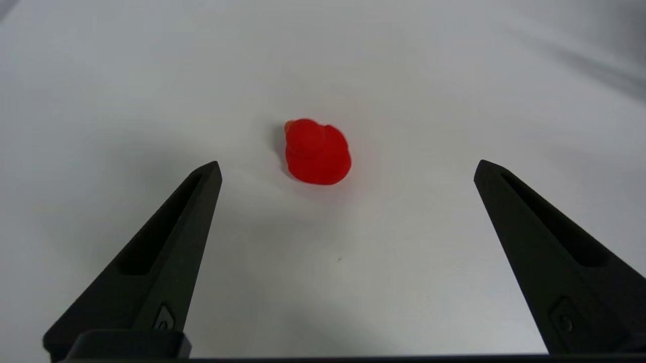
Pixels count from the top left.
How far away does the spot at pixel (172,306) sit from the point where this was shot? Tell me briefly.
Close to 0.078m.
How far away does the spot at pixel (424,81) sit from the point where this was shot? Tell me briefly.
Close to 0.262m.
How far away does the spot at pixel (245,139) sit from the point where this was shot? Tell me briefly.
Close to 0.263m.
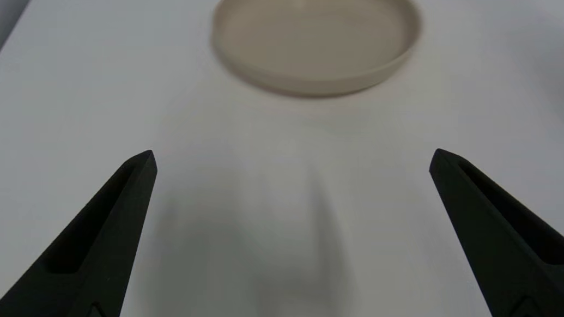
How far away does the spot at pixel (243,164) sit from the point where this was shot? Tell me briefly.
Close to 0.282m.
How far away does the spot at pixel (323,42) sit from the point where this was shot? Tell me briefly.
Close to 0.384m.
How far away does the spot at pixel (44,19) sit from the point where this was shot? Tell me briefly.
Close to 0.442m.
